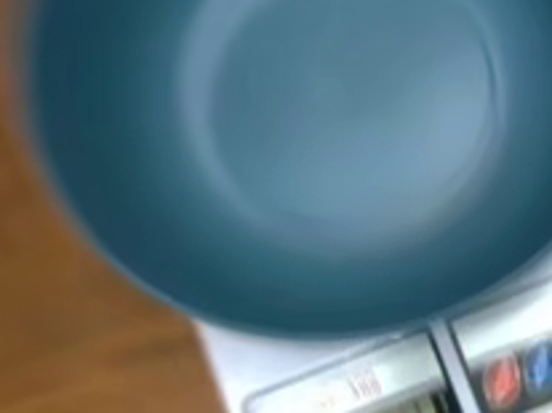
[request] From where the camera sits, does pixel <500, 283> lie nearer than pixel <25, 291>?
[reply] Yes.
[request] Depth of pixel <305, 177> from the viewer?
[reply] 0.29 m.
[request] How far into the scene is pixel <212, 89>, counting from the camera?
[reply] 0.29 m.
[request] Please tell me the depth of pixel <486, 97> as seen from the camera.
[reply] 0.28 m.
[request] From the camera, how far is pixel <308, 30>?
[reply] 0.29 m.
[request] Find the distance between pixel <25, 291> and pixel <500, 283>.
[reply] 0.19 m.
